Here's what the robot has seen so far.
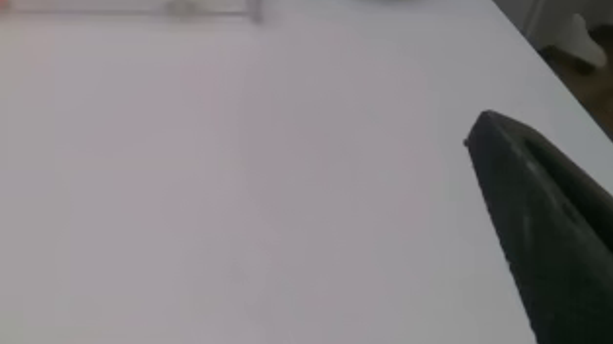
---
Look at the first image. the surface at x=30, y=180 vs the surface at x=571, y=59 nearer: the surface at x=30, y=180
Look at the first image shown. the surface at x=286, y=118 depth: 39.7 centimetres
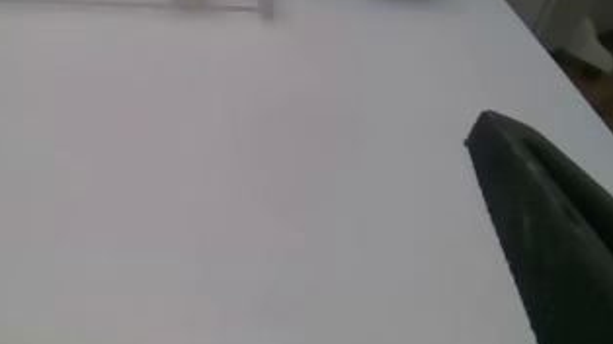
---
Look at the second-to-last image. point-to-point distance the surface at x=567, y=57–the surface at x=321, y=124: 168.3 centimetres
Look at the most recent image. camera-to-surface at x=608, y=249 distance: 9.6 centimetres
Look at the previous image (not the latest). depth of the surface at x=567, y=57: 190.4 centimetres
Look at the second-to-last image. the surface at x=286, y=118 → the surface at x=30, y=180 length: 15.9 centimetres
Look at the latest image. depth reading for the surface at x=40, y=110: 35.8 centimetres
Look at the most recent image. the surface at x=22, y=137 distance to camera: 33.6 centimetres
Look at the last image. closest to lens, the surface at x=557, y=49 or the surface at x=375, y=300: the surface at x=375, y=300
